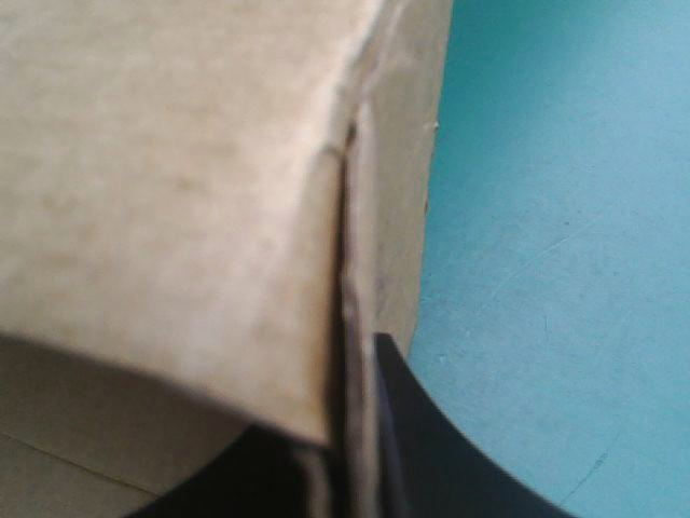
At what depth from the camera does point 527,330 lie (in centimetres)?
23.4

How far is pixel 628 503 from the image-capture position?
0.645 ft

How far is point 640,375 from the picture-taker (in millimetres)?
221

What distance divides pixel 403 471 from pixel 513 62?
30.1 centimetres

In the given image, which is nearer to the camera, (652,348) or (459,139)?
(652,348)

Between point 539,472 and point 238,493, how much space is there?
0.18m

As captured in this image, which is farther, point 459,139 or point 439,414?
point 459,139

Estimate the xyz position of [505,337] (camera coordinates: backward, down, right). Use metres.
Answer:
(-0.233, 0.045, 0.070)

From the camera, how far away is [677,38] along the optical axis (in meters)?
0.32

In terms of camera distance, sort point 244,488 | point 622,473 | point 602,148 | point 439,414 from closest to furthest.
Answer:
point 244,488
point 439,414
point 622,473
point 602,148

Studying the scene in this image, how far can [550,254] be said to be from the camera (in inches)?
9.96

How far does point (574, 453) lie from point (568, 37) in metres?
0.24

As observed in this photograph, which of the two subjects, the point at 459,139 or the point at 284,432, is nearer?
the point at 284,432

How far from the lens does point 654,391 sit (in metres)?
0.22

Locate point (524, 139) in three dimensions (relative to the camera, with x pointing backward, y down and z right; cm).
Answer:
(-29.0, -5.1, 9.8)

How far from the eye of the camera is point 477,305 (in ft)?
0.79

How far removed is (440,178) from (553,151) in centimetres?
6.2

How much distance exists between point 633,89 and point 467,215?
0.13 m

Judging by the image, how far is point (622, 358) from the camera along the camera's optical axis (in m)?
0.22

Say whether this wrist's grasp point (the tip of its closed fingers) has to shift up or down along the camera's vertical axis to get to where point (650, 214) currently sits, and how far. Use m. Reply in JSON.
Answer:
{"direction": "up", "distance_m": 0.042}

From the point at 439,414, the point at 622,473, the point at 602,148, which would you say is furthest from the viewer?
the point at 602,148

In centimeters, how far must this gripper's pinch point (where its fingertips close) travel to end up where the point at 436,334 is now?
12.1

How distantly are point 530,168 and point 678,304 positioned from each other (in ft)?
0.30

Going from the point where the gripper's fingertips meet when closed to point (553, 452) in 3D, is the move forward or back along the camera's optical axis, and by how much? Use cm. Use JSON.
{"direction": "forward", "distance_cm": 8.5}

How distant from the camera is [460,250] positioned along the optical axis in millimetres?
258

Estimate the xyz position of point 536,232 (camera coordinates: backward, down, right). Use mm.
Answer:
(-260, -1, 93)

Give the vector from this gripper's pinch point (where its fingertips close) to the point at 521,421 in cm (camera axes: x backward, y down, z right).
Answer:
(-9.2, 4.3, 6.9)
